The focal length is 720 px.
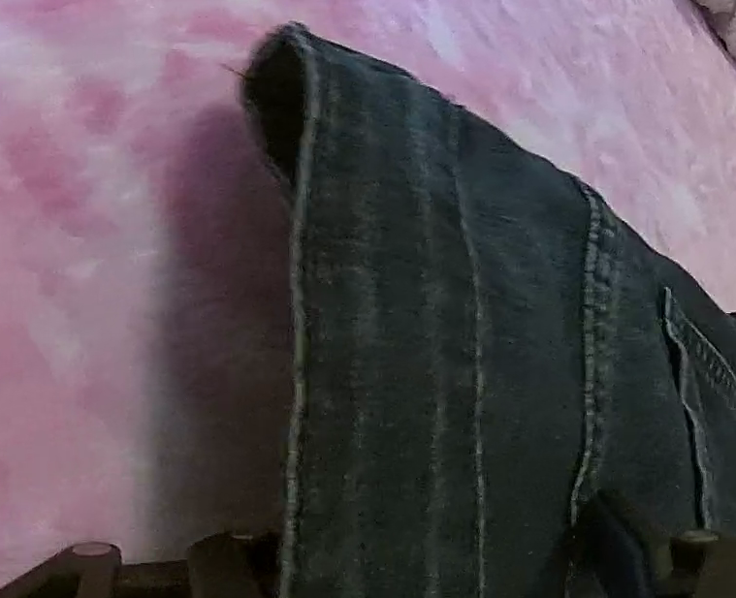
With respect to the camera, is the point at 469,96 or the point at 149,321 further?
the point at 469,96

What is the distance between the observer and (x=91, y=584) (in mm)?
84

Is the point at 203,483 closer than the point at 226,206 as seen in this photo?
Yes

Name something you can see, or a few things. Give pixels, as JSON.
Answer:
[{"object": "pants", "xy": [498, 334]}]

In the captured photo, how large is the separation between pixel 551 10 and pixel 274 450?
0.342 meters

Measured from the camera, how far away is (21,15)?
135 mm

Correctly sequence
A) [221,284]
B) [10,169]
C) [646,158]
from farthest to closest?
[646,158] > [221,284] > [10,169]

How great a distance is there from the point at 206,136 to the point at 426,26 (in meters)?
0.139

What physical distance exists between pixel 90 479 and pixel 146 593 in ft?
0.108

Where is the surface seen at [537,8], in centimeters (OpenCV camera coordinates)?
(9.0, -16.5, 37.5)

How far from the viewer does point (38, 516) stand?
4.14 inches

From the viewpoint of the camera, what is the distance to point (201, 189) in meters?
0.155

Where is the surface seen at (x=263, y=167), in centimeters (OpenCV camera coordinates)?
(-2.6, -3.2, 17.1)

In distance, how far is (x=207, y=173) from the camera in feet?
0.519

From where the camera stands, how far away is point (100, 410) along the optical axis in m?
0.121

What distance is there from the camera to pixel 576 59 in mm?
391

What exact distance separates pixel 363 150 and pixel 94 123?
0.058m

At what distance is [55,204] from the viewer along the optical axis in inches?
5.04
